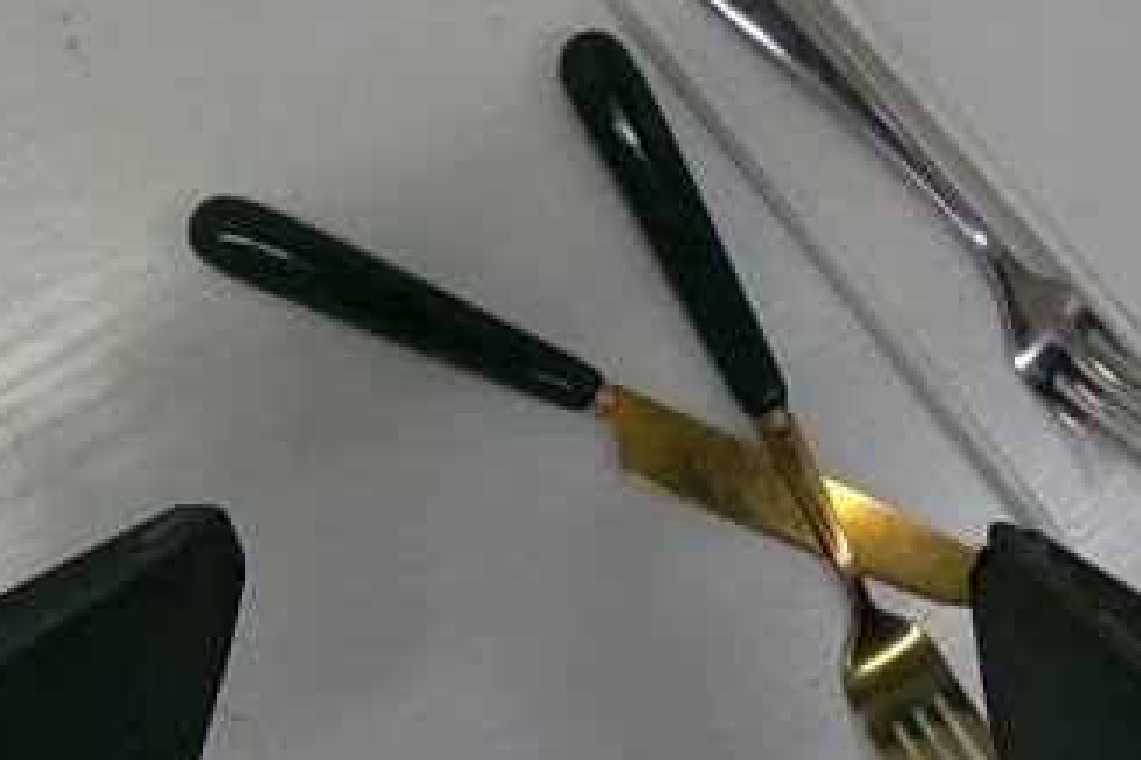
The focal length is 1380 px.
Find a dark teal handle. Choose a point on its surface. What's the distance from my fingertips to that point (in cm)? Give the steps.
Where the fingertips would meet: pixel (594, 551), depth ≈ 14.9 cm
Dark teal handle: pixel (267, 246), depth ≈ 24.8 cm
Ahead = object depth − fingertip depth = 24.8 − 14.9 = 9.9 cm
Right of the fingertips ≈ -6.3 cm
Down from the fingertips ≈ -4.4 cm
Straight-line distance = √(ahead² + right² + down²) = √(9.9² + (-6.3)² + (-4.4)²) = 12.5 cm
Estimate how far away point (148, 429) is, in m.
0.25
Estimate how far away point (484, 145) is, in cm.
26.9
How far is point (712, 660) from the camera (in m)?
0.28
